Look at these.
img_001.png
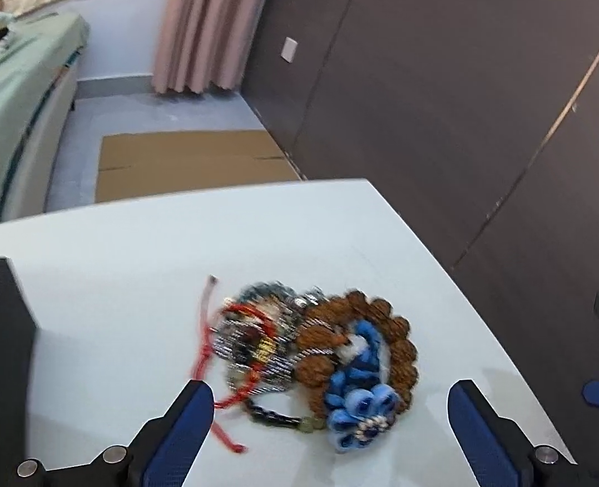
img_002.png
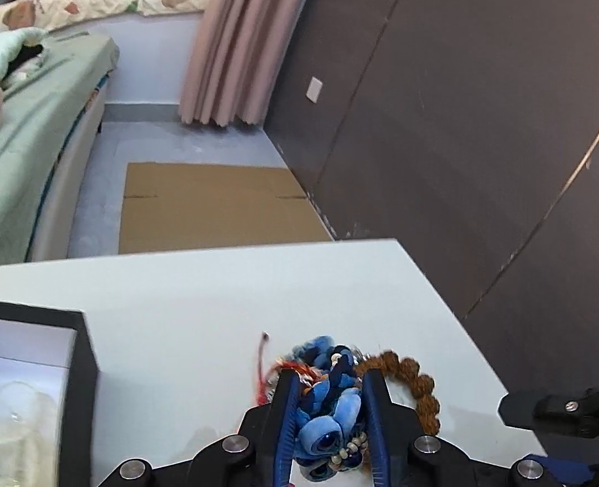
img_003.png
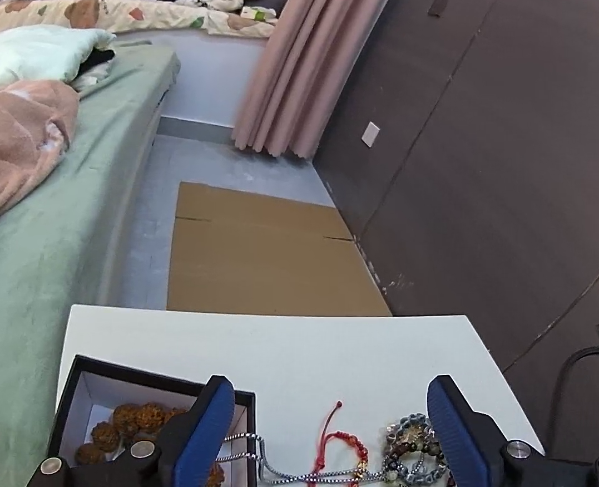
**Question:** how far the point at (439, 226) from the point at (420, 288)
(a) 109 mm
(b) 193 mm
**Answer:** (b)

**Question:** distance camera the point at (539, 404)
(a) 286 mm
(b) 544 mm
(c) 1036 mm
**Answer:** (b)

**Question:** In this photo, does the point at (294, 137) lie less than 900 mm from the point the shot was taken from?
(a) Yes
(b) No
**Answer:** (b)

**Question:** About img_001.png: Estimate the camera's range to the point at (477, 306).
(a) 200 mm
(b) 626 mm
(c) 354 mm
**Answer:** (b)

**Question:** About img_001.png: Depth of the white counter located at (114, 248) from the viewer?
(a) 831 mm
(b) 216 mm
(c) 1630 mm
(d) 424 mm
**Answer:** (b)

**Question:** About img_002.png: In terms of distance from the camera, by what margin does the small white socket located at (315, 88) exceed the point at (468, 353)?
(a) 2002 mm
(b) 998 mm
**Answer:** (b)

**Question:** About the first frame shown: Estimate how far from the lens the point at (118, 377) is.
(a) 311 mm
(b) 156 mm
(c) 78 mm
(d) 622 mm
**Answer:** (b)

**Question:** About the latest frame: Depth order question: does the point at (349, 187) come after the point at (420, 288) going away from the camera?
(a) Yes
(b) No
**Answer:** (a)

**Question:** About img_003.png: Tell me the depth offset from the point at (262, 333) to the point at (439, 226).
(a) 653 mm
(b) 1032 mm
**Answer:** (a)

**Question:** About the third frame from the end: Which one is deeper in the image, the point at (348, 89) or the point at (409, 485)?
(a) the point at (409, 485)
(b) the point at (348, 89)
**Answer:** (b)

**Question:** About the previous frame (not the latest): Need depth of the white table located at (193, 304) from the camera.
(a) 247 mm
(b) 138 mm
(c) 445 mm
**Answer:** (a)

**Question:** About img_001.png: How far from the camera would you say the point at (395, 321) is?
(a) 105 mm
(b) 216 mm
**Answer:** (b)

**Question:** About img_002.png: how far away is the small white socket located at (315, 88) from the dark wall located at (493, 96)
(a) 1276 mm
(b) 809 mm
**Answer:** (b)

